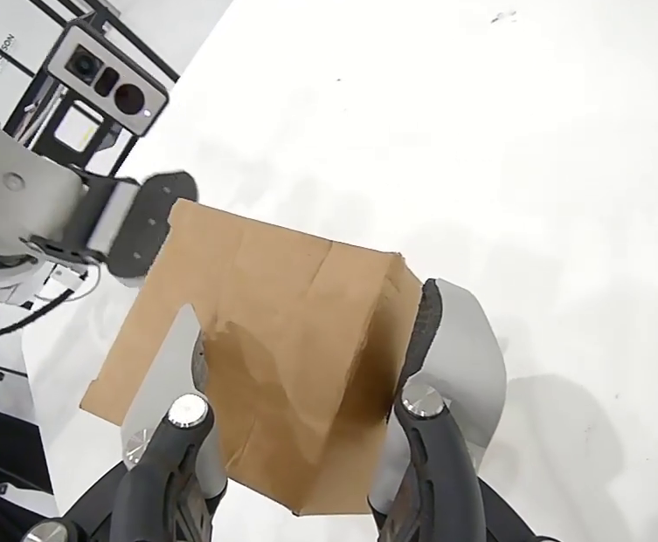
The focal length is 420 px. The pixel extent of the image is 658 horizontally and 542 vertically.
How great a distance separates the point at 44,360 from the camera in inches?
16.62

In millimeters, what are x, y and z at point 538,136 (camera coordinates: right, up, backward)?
(99, 64, -207)

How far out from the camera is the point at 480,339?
0.311 feet

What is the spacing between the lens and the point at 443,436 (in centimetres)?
7.5

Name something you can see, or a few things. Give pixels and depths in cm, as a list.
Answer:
- carton (299, 342): 10.7 cm

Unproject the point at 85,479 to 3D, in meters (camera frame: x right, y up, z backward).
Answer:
(-0.188, -0.160, -0.299)

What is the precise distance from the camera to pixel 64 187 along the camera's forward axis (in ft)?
0.662

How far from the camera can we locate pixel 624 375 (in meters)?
0.146

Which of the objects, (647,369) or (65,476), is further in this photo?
(65,476)

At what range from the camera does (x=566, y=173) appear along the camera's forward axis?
0.191 meters

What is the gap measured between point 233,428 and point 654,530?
0.135m

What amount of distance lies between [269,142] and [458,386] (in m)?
0.296

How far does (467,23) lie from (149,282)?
0.830ft

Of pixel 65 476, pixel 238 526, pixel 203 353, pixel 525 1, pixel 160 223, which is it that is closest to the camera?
pixel 203 353

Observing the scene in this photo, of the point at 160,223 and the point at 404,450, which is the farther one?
the point at 160,223

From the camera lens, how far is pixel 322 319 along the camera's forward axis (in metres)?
0.109

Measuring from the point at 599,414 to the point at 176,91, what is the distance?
1.743 ft

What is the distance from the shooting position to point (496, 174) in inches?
8.32
